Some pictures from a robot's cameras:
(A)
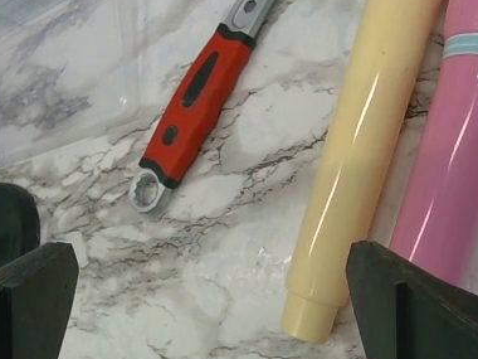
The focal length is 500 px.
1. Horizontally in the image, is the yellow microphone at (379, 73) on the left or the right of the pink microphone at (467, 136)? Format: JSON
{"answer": "left"}
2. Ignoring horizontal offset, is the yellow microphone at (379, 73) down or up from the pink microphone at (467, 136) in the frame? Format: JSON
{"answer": "up"}
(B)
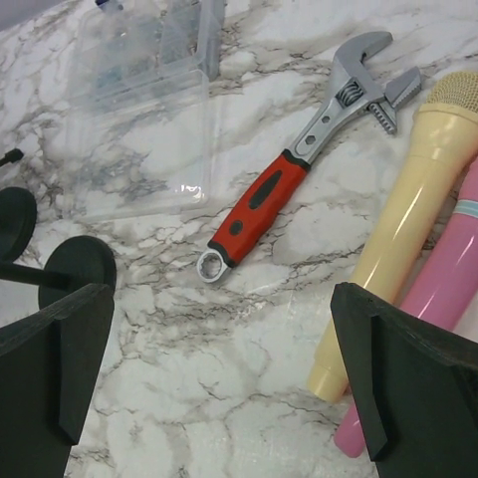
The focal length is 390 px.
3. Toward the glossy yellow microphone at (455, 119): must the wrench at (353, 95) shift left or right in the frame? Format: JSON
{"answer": "right"}
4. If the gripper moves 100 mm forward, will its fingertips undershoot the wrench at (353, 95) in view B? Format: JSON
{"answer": true}
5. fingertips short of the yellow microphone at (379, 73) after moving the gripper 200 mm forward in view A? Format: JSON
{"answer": false}
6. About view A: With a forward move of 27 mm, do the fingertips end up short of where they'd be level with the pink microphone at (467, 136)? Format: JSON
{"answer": true}
